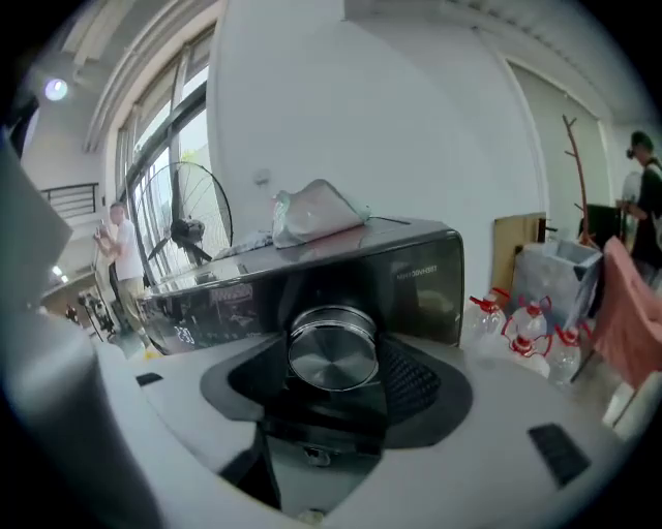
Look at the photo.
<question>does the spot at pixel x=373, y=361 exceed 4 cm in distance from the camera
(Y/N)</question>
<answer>Y</answer>
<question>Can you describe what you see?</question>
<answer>A dark appliance with a round silver knob and a plastic bag on top is right in front of my gripper, in a white-walled room with a large window, a fan, clear bottles with red tops, a pink chair and a couple of people in the background.</answer>
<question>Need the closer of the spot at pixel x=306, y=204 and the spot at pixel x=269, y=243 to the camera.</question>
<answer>spot at pixel x=306, y=204</answer>
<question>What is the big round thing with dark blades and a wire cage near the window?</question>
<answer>A fan</answer>
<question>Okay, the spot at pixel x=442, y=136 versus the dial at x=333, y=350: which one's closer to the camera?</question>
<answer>dial at x=333, y=350</answer>
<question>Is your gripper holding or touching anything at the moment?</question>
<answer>My gripper is at the round silver knob on the front of the dark appliance, but I can't tell for sure whether it is touching it.</answer>
